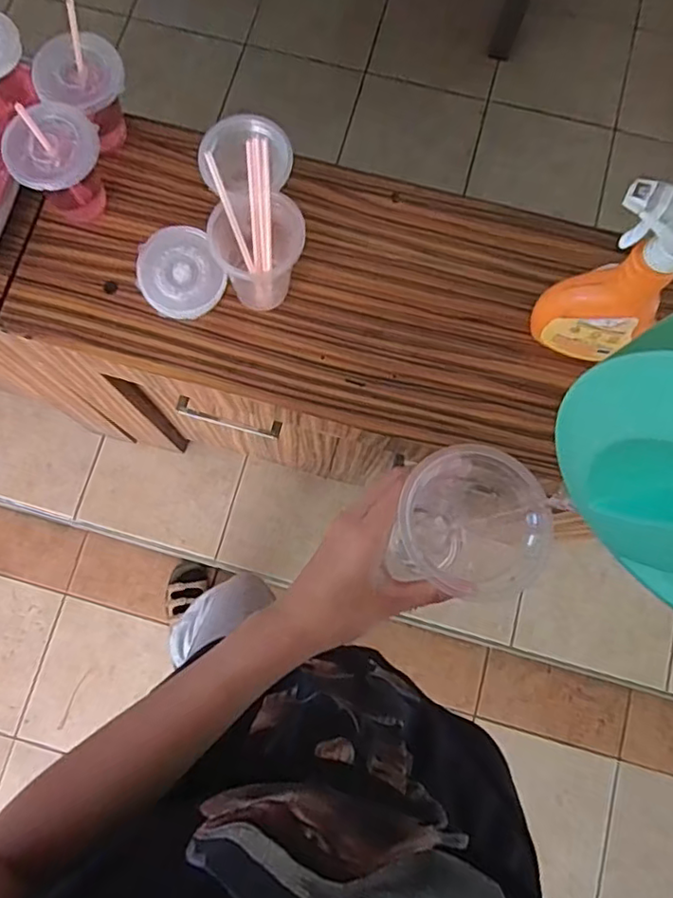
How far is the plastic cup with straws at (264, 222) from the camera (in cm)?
59.3
